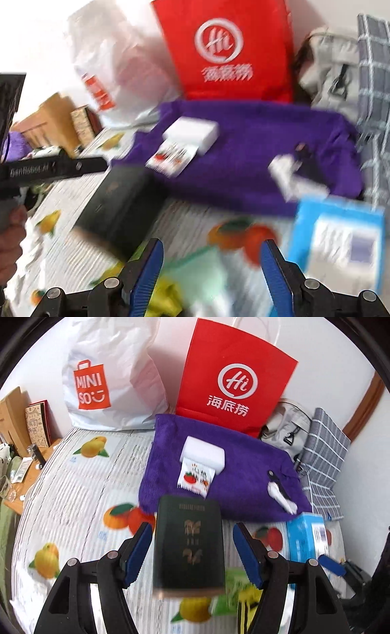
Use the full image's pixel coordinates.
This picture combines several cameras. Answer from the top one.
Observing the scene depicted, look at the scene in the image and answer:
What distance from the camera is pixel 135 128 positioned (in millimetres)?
487

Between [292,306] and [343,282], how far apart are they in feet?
0.303

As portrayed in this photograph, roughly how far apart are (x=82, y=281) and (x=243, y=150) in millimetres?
314

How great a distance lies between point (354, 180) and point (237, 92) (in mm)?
263

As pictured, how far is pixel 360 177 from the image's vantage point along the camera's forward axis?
7.33 inches

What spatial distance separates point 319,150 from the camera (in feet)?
0.879

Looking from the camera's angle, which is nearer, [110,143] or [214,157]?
[214,157]

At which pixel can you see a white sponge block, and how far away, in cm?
[191,131], 34.3 cm

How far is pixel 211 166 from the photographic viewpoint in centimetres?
30.9

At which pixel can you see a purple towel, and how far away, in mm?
(258, 149), 308 mm

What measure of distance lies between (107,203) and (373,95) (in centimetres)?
37.2

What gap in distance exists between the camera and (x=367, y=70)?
0.187m

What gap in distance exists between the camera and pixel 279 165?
0.801ft

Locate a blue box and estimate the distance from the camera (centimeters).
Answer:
(339, 244), 12.3 centimeters

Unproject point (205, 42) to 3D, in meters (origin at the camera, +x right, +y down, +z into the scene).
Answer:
(0.014, -0.213, 0.336)

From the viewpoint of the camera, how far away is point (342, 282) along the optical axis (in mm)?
101

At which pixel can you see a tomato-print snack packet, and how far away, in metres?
(171, 156), 0.330 metres

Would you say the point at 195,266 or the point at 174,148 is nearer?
the point at 195,266

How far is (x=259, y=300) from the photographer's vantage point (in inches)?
6.24

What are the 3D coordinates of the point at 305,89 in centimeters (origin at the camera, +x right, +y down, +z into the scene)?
(19.6, -13.4, 32.5)

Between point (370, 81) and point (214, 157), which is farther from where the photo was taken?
point (214, 157)

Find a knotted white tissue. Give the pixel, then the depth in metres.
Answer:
(288, 176), 0.223 metres

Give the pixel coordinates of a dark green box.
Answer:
(120, 202)
